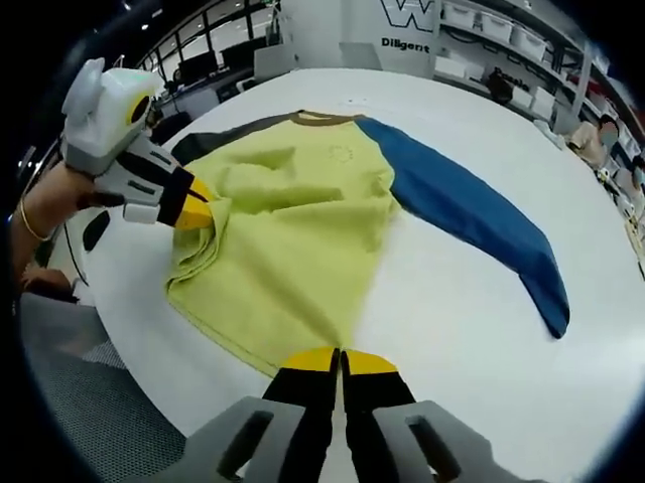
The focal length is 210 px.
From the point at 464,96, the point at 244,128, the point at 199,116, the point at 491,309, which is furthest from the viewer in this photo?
the point at 199,116

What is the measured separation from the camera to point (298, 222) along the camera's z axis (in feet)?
0.581

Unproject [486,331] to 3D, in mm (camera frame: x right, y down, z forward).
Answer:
(122, 64, 130)

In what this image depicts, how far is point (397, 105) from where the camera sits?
380mm

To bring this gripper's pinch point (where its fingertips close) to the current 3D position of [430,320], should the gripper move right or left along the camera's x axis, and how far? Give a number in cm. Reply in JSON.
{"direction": "right", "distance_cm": 6.0}

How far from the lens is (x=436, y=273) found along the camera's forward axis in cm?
16.2

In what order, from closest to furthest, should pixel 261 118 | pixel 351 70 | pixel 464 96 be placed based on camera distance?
pixel 261 118
pixel 464 96
pixel 351 70

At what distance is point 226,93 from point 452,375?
2.352 metres

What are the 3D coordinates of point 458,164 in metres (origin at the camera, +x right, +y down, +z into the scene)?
(0.172, -0.122, 0.242)

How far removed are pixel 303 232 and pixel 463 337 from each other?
6.02 inches

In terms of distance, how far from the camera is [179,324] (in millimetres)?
144

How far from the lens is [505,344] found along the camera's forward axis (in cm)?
12.1

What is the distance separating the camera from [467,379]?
0.368 feet

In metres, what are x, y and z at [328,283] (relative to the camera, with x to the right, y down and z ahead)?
(-0.005, 0.022, 0.150)

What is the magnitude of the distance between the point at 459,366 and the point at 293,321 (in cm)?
12.5

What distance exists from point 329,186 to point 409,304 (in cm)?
12.4

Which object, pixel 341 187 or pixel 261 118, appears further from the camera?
pixel 261 118

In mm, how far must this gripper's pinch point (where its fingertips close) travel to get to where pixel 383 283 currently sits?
52

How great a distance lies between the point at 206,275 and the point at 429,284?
188 millimetres

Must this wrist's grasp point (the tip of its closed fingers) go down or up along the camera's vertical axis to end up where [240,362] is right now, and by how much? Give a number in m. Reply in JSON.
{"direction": "down", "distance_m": 0.025}

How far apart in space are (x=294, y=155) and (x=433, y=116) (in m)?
0.352

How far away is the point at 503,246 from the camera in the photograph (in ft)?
0.534

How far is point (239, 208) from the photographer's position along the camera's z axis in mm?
193

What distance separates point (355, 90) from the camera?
45.7cm

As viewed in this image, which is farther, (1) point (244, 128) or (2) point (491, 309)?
(1) point (244, 128)

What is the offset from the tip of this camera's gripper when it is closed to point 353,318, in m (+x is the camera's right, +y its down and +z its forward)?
(0.001, -0.010, 0.013)

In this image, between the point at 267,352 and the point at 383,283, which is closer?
the point at 267,352
